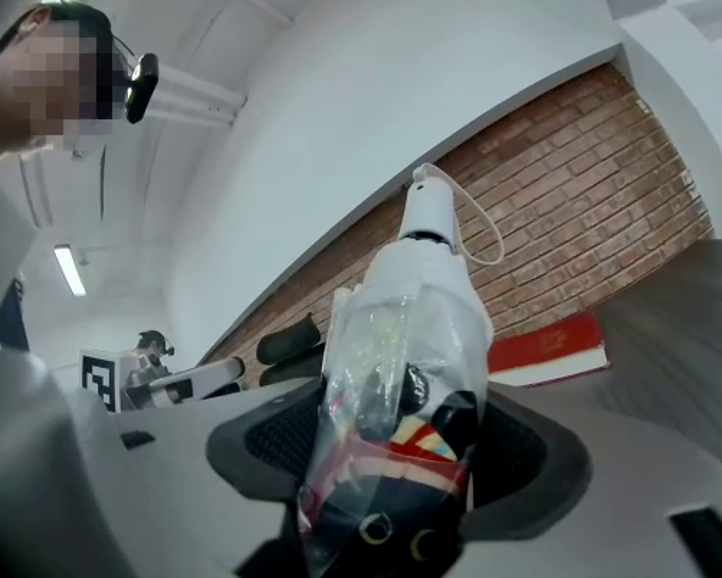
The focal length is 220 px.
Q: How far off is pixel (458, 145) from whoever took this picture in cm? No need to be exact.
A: 68
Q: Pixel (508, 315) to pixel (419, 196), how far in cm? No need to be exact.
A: 76
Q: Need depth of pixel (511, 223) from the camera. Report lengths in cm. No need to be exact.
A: 63
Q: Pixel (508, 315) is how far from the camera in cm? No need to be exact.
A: 68
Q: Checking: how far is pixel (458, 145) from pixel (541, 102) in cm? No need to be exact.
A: 37
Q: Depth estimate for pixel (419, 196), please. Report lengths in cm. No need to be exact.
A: 13
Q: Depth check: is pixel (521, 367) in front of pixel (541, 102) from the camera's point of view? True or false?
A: True
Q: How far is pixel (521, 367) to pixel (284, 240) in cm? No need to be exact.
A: 113
